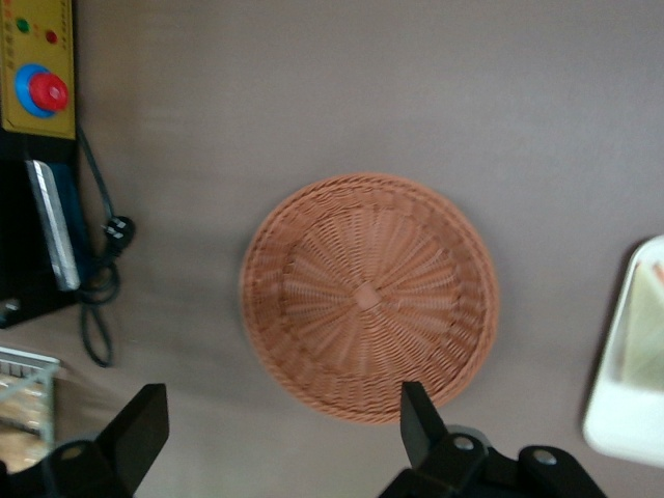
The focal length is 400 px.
Is the surface at (328,253) more than 33 cm from where the picture was taken? Yes or no? Yes
Does the surface at (351,314) sit beyond the 30 cm mark from the camera? Yes or no? Yes
Depth-wise, the surface at (133,195) or the surface at (630,58): which comes first? surface at (630,58)
Under 20 cm from the camera, the surface at (643,157)? Yes or no? No
